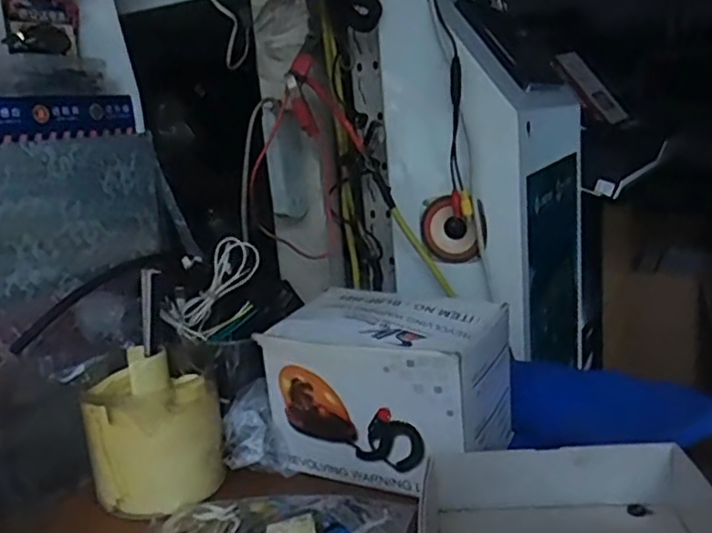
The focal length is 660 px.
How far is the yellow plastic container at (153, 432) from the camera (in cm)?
62.8
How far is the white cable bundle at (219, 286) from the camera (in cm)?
67.1
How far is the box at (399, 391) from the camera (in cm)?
64.3
